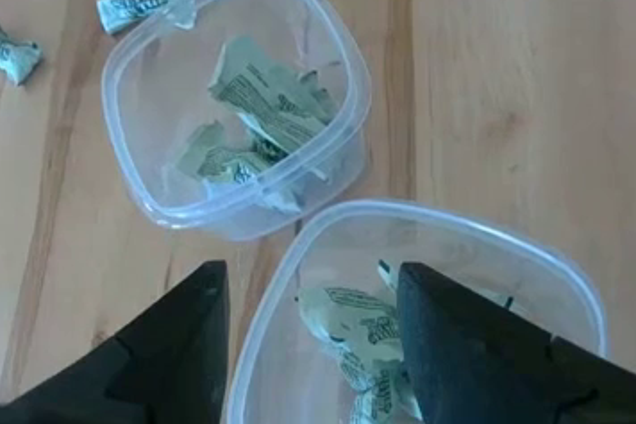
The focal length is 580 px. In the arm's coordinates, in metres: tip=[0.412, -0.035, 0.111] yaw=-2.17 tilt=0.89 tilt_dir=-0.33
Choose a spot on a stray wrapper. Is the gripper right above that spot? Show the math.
Stray wrapper: pixel (127, 8)
Going straight down, the gripper lands at: (366, 353)
Gap right in the image ~ -0.107 m
Gap up in the image ~ 0.180 m
Image right, in the arm's axes = (cos(yaw), sin(yaw)) = (cos(-2.17), sin(-2.17)) = (-0.564, -0.826)
Image up, in the arm's axes = (-sin(yaw), cos(yaw)) = (0.826, -0.564)
Move = gap right * image right + gap up * image up = -0.107 * (-0.564, -0.826) + 0.180 * (0.826, -0.564) = (0.209, -0.013) m
Target = tip + move = (0.412, -0.035) + (0.209, -0.013) = (0.621, -0.048) m
Distance to move = sqrt(0.209**2 + (-0.013)**2) = 0.209 m
Lined up (within 0.02 m)? 0.209 >= 0.02, so no
